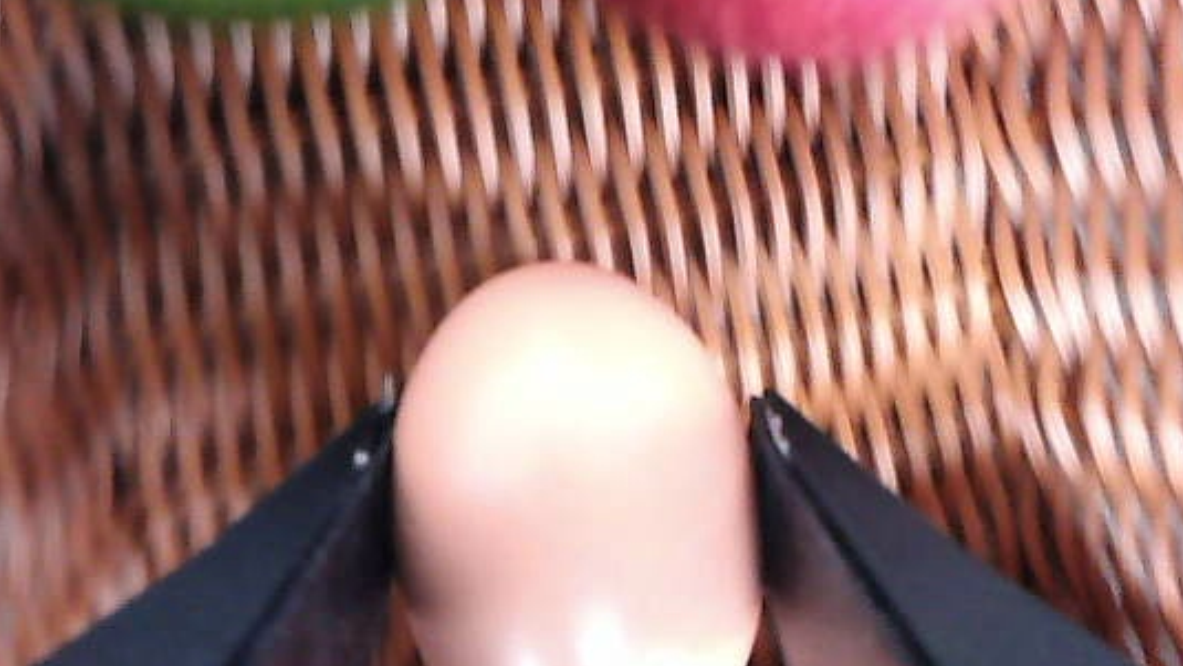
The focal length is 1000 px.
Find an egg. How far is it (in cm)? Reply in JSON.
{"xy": [580, 543], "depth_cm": 9.4}
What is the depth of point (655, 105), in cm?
14.4
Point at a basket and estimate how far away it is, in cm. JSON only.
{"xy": [155, 248], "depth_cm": 13.6}
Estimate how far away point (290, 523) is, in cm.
9.3
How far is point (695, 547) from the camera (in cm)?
9.8
